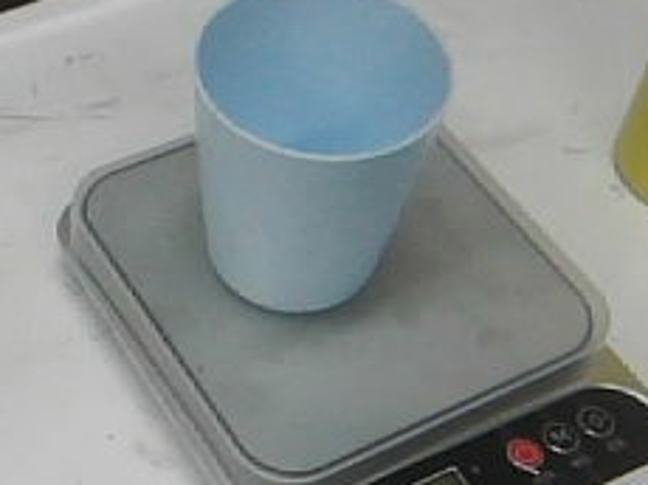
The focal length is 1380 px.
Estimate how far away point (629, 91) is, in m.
0.57
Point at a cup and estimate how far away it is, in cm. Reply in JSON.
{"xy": [325, 80], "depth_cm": 43.3}
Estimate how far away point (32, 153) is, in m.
0.54
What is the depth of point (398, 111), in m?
0.42
